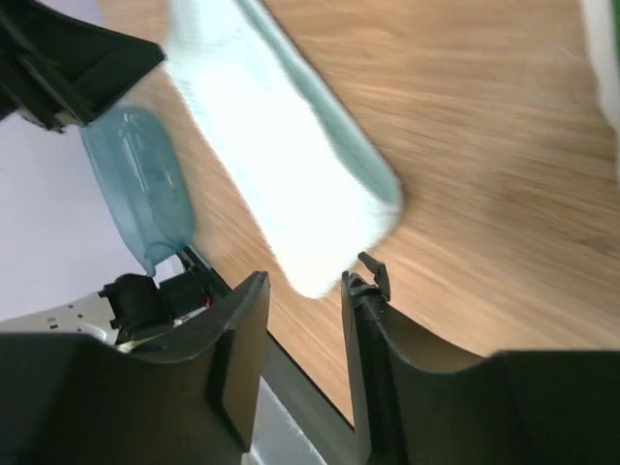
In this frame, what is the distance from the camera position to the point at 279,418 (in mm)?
522

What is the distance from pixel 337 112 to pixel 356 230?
0.060 m

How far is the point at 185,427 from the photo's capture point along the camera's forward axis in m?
0.062

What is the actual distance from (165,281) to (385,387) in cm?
54.4

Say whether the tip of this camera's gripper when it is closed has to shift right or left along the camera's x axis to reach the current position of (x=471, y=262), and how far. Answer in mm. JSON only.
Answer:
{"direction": "right", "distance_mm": 71}

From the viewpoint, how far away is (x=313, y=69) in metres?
0.202

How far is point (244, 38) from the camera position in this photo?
22.2 centimetres

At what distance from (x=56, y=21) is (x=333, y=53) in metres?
0.172

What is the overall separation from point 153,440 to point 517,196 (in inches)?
5.15

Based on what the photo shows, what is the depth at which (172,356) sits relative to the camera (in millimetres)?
65

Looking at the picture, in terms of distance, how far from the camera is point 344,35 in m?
0.174

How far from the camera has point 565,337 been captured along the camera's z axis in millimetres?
136

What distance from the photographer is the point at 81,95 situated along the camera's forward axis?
0.805 ft

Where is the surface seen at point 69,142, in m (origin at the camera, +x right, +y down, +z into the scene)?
(-0.438, -0.162, 0.680)

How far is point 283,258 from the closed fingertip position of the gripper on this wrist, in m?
0.122

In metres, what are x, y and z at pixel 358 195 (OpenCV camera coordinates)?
(0.023, -0.018, 0.184)

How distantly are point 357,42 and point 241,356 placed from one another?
143mm

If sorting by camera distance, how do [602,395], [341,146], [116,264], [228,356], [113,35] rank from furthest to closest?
1. [116,264]
2. [113,35]
3. [341,146]
4. [228,356]
5. [602,395]

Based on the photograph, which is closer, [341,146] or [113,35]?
[341,146]

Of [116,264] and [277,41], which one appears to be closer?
[277,41]

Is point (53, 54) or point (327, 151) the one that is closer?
point (327, 151)

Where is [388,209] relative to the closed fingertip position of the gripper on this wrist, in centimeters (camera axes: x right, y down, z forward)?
(3.9, -2.8, 2.6)

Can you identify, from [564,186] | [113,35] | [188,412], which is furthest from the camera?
[113,35]

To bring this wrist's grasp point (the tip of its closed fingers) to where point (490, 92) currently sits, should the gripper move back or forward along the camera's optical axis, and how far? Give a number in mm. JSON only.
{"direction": "back", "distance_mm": 22}

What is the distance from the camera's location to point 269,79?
0.214 m

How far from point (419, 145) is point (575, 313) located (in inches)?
3.35

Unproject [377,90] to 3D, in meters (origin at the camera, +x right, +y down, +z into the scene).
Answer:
(0.030, -0.064, 0.170)
